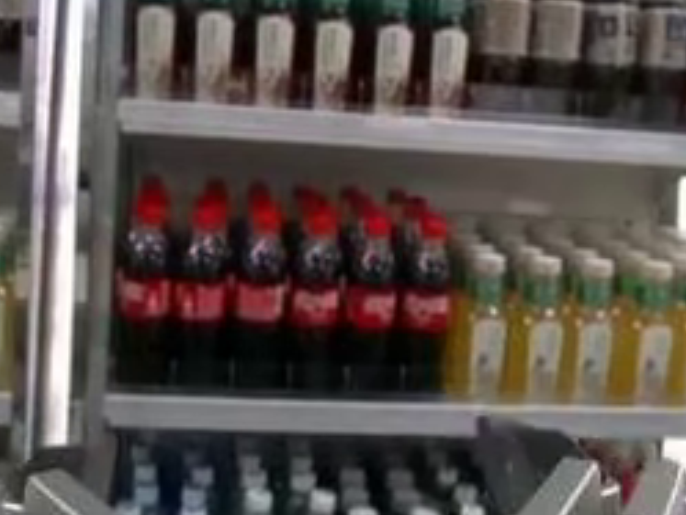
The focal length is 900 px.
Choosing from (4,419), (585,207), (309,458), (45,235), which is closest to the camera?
(45,235)

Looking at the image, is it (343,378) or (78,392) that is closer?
(78,392)

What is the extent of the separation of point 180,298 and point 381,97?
1.181 feet

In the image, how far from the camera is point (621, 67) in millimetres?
1195

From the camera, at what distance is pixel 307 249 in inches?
44.84

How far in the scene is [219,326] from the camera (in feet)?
3.700

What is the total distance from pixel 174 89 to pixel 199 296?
265 millimetres

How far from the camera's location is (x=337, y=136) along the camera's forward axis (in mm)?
1121

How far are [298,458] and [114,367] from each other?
32.2cm

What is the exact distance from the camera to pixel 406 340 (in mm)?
1168

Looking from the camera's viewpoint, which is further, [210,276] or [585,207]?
[585,207]

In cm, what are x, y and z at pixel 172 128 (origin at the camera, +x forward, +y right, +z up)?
(108.3, -21.0, 15.7)

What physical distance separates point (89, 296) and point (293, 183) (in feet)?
1.533

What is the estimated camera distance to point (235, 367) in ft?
3.745

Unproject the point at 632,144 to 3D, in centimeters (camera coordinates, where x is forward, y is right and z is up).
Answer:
(116.9, 36.4, 14.3)

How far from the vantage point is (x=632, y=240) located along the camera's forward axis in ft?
4.465

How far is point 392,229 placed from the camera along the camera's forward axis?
118.8 cm

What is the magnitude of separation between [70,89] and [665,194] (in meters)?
1.041

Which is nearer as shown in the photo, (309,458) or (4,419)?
(4,419)

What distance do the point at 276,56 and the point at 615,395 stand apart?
0.622 meters

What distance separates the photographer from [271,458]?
1313mm

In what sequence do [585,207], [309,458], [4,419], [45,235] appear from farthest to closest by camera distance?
[585,207] → [309,458] → [4,419] → [45,235]

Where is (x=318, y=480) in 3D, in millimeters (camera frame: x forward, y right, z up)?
(1296, -39, -319)
